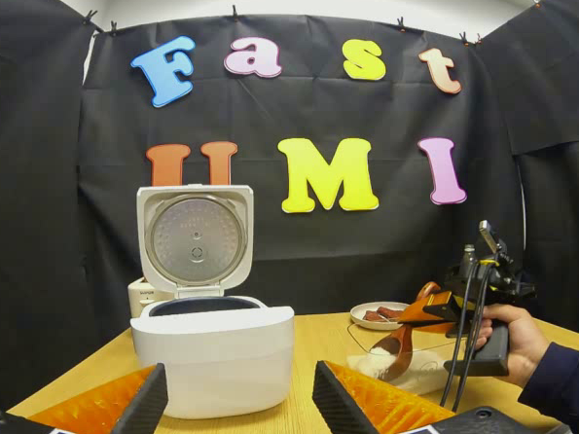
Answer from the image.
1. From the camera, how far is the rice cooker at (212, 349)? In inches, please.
Along the camera's viewing axis, the rice cooker at (212, 349) is 12.9 in out.
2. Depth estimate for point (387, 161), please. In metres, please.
Measured from the camera, point (387, 161) is 1.071 m away.
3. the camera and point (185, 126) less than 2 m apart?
Yes.
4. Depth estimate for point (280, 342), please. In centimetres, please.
The camera sees point (280, 342) at a depth of 36.7 cm.
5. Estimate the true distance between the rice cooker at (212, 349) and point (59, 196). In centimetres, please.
Point (59, 196) lies at a distance from the rice cooker at (212, 349) of about 84.6 cm.
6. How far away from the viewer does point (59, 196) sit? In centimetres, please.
The camera sees point (59, 196) at a depth of 80.3 cm.
